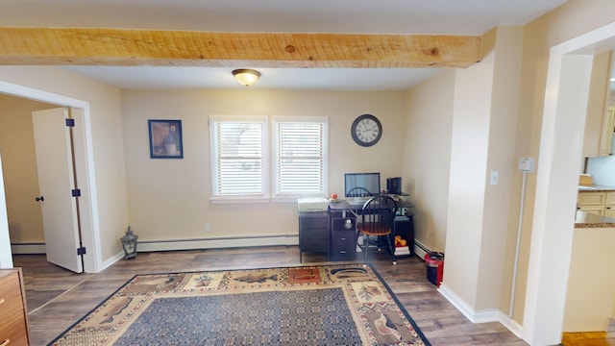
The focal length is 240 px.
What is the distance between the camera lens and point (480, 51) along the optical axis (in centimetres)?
196

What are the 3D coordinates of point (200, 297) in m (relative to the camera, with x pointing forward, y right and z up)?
(2.46, -1.11, -1.28)

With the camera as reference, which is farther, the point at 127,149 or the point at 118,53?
the point at 127,149

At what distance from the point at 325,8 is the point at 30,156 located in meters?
4.62

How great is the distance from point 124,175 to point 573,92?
16.4 feet

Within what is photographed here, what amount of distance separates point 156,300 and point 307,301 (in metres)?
1.54

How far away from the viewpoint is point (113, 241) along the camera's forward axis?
3346mm

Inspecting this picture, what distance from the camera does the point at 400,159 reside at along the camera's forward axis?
3.88 meters

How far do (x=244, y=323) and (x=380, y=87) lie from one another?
3.39 metres

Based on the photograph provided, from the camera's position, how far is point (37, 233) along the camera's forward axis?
3.54 metres

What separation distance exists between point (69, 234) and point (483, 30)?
4.90 m

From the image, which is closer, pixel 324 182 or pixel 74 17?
pixel 74 17

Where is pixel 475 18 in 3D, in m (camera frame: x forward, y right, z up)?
(1.71, 1.21, 1.11)

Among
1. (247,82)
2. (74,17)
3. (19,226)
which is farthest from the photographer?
(19,226)

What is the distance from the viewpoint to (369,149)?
3822 millimetres

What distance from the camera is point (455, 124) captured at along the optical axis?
2.31 m

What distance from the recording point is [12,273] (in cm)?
168

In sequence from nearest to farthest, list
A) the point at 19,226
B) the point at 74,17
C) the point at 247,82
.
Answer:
the point at 74,17, the point at 247,82, the point at 19,226

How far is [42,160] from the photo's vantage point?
301cm

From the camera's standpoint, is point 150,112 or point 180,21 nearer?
point 180,21

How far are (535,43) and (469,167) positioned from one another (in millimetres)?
1007

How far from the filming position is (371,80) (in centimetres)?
314

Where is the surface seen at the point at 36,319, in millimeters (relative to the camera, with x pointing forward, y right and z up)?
(2131, -2432, -1313)
